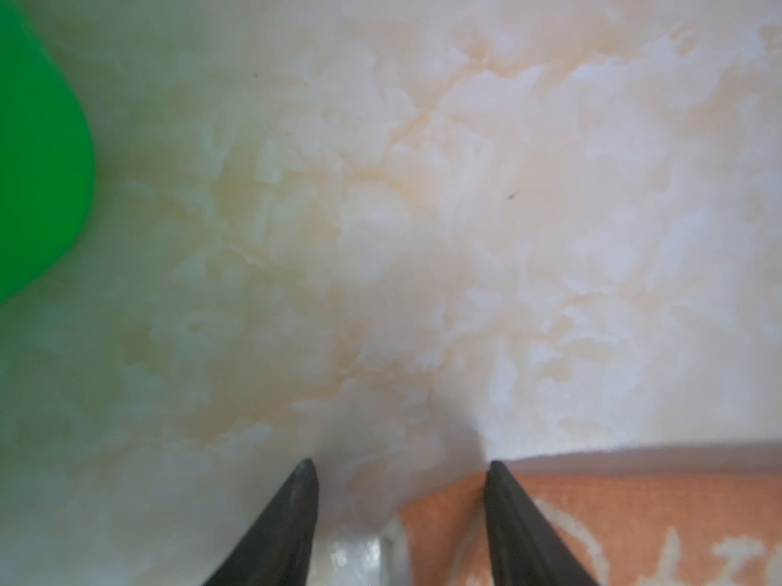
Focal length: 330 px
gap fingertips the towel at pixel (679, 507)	86 millimetres
